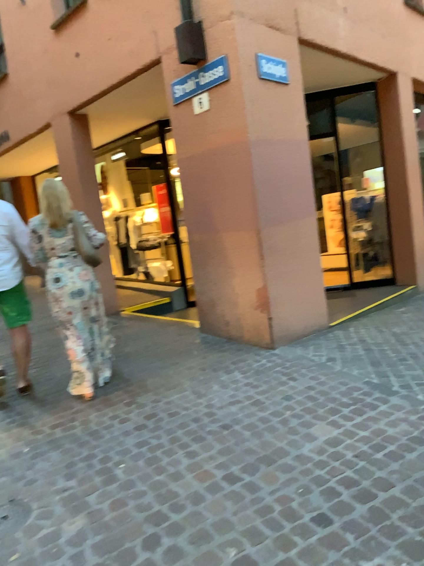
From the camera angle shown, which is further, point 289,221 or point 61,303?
point 289,221

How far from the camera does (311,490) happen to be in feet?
6.90

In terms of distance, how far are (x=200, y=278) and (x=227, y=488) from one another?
2602 mm

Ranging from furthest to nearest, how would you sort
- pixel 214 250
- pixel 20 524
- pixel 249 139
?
pixel 214 250 → pixel 249 139 → pixel 20 524

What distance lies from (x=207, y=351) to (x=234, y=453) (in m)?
1.79

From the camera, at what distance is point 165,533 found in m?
1.95

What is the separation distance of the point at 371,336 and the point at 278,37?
9.75 ft

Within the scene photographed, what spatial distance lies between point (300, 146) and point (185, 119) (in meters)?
1.15

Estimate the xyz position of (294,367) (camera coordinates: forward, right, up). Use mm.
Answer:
(3676, 645, -703)

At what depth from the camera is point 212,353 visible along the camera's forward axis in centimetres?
419

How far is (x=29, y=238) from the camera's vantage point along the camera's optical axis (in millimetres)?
3578

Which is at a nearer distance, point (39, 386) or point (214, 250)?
point (39, 386)

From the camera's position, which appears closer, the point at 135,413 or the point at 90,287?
the point at 135,413

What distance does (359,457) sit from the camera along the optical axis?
7.58ft

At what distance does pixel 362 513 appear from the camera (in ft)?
6.32

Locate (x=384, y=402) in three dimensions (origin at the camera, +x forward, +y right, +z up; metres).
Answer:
(2.88, 1.06, -0.77)

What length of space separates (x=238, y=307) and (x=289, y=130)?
1.77 meters

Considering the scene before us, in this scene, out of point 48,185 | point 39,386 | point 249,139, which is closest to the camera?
point 48,185

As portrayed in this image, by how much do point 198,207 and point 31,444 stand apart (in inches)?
98.6

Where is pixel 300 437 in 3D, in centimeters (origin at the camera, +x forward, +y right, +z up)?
(257, 49, -88)

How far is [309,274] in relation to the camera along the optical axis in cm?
477

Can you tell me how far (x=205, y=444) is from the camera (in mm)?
2621

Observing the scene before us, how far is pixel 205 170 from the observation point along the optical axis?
4316 millimetres
